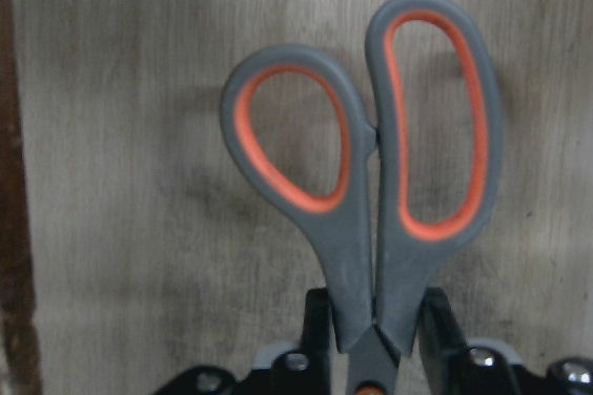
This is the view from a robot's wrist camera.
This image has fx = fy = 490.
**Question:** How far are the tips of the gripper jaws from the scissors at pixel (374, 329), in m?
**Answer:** 0.019 m.

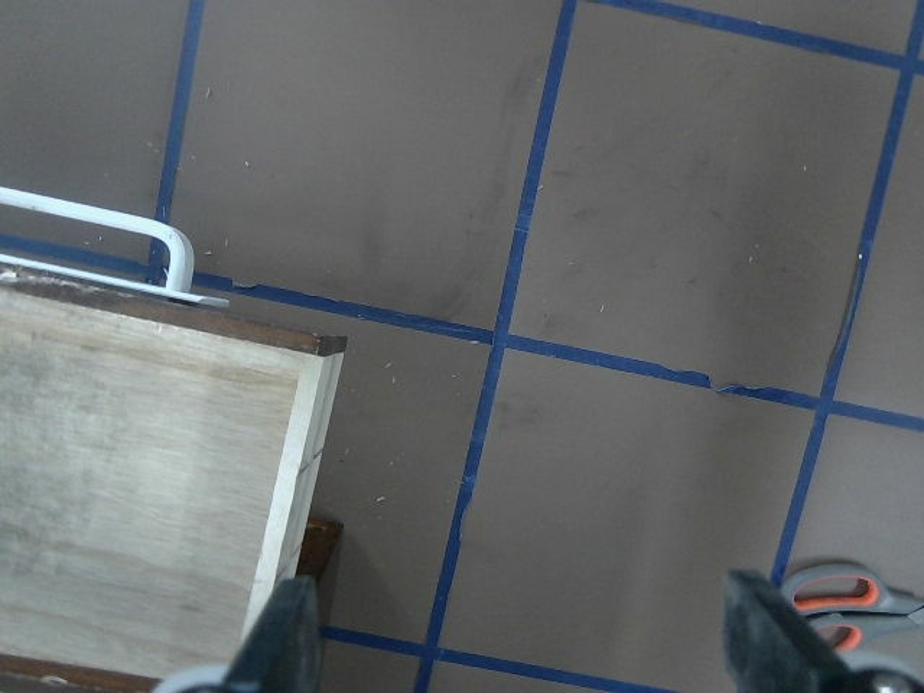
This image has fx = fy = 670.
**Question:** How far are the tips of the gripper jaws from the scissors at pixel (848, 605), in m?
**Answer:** 0.450 m.

